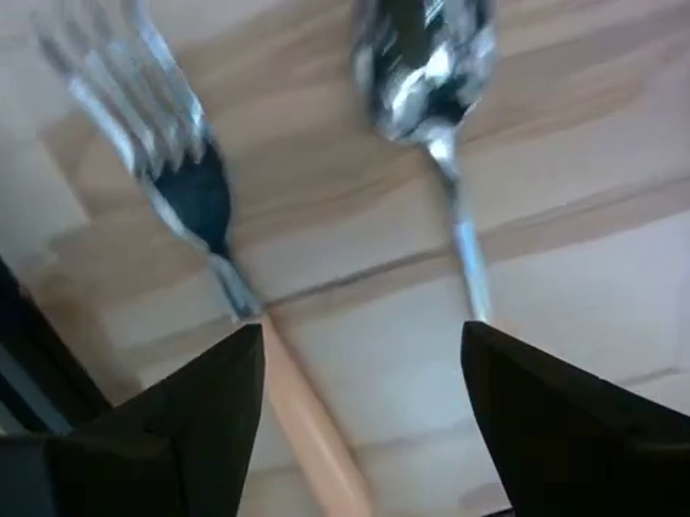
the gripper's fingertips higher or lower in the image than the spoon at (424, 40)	lower
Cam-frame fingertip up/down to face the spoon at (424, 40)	up
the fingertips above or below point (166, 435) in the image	above
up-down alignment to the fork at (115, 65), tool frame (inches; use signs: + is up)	2.5
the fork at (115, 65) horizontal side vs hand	left
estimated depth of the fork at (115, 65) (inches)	4.7
